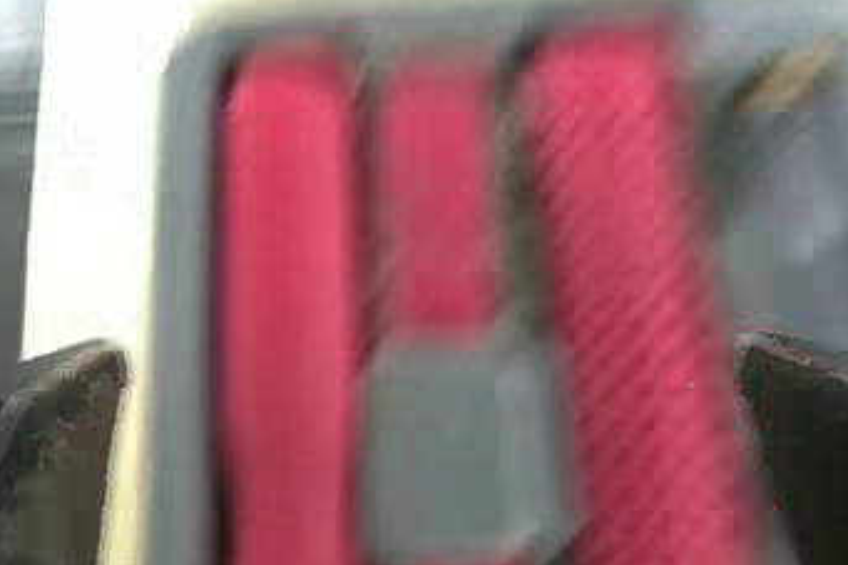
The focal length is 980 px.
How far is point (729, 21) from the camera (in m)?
0.151
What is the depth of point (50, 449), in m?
0.078
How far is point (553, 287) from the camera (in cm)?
14.5
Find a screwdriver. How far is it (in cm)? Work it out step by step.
Location: (289, 135)
Endpoints: (225, 478), (354, 475)
Size in the image = √((354 − 225)² + (478 − 475)²) = 129 px
True size ≈ 1.8 cm
Depth = focal length × true size ÷ size in the image = 980 × 1.8 ÷ 129 = 13.7 cm
